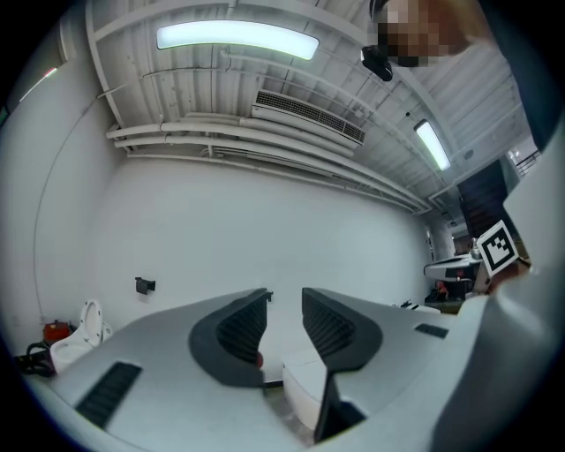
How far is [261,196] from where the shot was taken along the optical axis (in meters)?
1.474

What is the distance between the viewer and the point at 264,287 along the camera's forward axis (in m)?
1.161

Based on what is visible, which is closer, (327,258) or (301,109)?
(301,109)

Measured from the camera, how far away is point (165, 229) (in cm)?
104.6

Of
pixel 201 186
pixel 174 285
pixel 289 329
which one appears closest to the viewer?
pixel 174 285

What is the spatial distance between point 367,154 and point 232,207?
6.679 feet

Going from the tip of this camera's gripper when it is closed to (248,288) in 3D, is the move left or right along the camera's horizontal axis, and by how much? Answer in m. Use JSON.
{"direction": "left", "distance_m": 0.323}

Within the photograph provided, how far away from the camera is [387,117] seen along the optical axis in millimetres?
1070

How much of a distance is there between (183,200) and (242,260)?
886mm

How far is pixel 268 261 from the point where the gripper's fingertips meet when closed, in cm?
119.9

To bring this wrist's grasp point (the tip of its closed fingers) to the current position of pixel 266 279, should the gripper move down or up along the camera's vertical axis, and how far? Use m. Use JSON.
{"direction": "down", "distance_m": 0.478}

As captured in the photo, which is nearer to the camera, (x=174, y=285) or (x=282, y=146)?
(x=174, y=285)

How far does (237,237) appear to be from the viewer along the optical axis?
1.243 metres

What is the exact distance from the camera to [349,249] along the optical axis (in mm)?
1587

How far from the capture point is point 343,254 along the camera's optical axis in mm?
1535

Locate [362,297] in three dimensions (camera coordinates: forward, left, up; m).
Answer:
(1.412, -1.007, -0.952)

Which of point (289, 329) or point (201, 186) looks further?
point (201, 186)

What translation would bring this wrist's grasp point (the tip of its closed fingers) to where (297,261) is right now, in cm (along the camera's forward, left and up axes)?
(122.7, -13.6, -34.6)

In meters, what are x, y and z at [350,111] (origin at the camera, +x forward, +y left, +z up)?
(1.121, -0.741, 1.238)

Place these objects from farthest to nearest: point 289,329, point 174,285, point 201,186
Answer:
point 201,186 > point 289,329 > point 174,285

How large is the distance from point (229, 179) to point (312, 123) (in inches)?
42.18

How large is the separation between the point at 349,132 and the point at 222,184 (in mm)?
1494

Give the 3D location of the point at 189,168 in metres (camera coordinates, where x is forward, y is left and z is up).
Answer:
(1.324, 1.115, 0.656)

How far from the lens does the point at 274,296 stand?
3.806ft

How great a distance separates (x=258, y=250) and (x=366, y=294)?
1.504m

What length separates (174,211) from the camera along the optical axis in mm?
1128

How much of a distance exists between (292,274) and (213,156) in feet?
5.262
